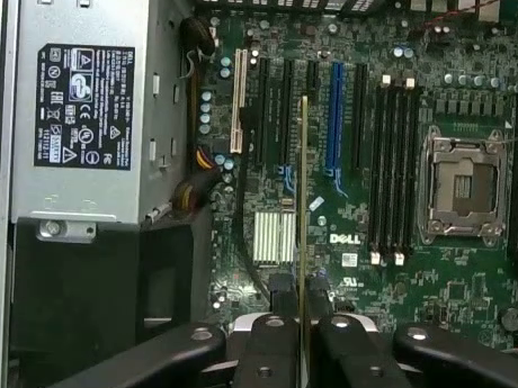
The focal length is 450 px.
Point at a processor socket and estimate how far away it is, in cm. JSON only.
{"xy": [463, 173], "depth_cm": 38.4}
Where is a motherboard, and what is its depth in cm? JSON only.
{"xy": [438, 107], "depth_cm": 37.9}
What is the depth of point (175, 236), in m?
0.256
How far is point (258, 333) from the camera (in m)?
0.105
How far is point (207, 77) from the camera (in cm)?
37.9
